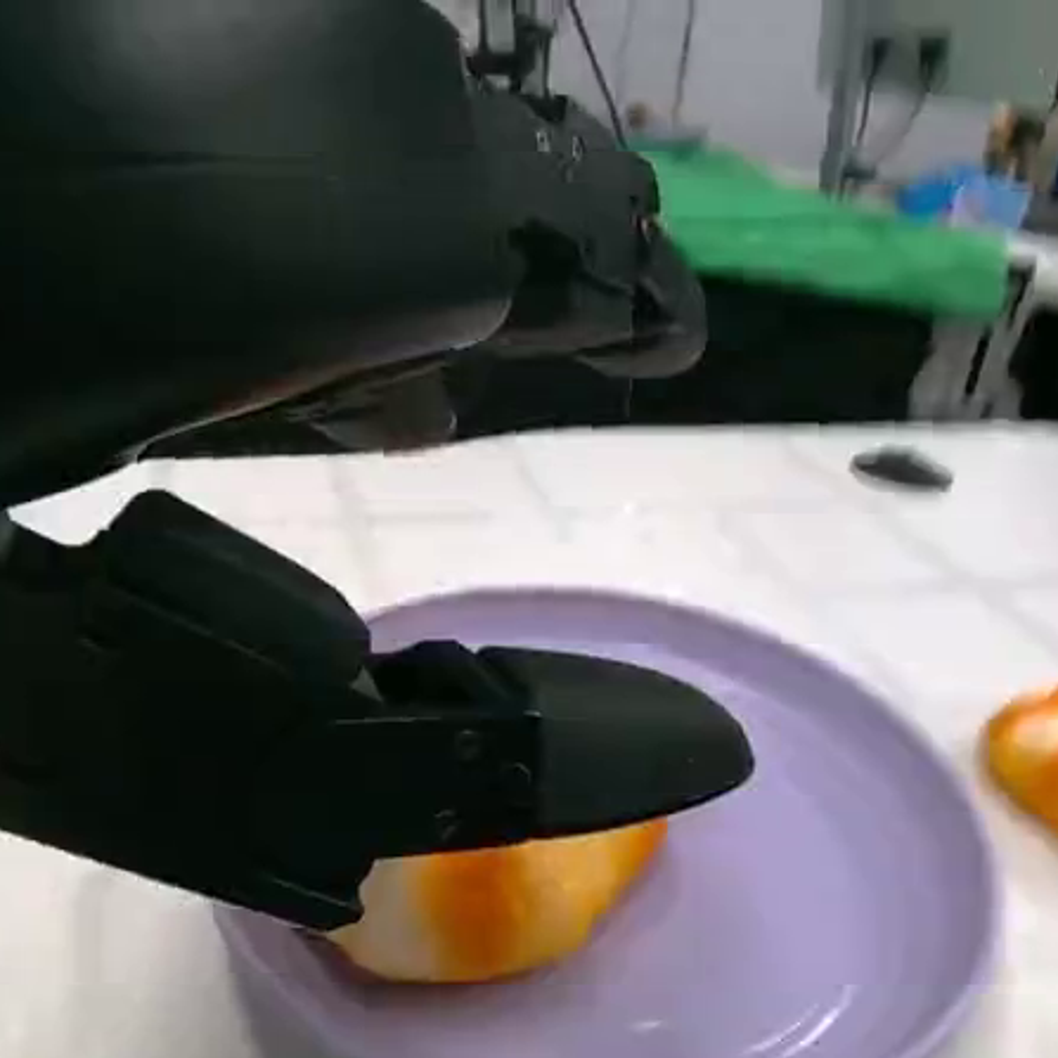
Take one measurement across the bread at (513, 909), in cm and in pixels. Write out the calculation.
Actual span ~ 7.3 cm
Endpoints: (327, 938), (624, 893)
Span in pixels = sqrt((624 - 327)**2 + (938 - 893)**2) = 300 px
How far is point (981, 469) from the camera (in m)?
0.599
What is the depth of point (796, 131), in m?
2.066
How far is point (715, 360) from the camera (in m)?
0.841
